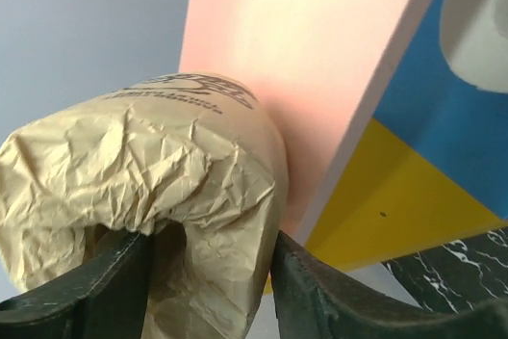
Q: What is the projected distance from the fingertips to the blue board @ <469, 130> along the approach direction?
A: 7.8 in
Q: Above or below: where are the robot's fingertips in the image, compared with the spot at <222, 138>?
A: Below
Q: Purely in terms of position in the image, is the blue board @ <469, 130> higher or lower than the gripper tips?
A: Higher
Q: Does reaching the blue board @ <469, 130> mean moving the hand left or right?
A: Right
